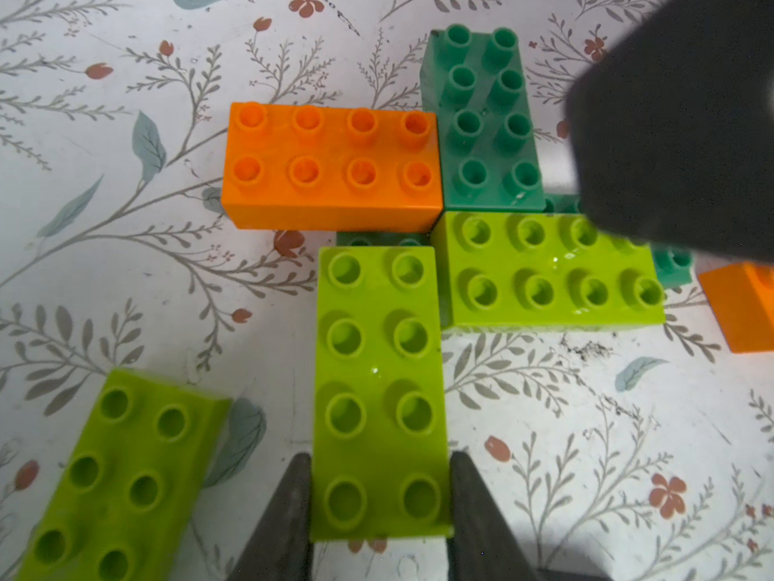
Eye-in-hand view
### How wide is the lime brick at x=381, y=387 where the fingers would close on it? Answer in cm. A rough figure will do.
My estimate is 3 cm.

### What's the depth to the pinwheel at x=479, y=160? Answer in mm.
The pinwheel at x=479, y=160 sits about 113 mm away.

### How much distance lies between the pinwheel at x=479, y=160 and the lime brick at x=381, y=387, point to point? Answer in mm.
68 mm

